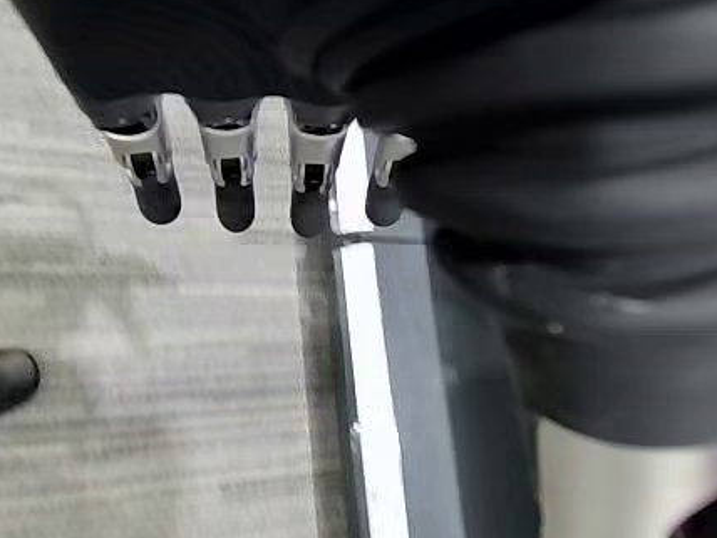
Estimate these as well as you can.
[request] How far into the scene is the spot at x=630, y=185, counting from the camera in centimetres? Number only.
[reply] 5.4
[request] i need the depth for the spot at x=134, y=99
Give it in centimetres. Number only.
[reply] 10.3
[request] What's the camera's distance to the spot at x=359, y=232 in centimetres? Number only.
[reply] 55.4
